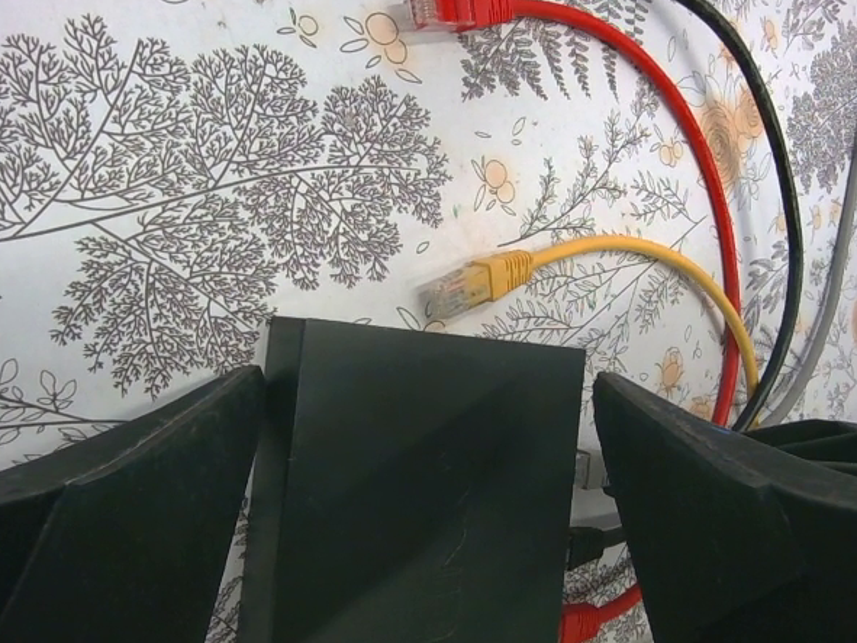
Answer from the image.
Measured along the approach axis, the fingertips are short of the red plug at (472, 5) by 0.103 m.
The side of the gripper that the red plug at (472, 5) is on is the right.
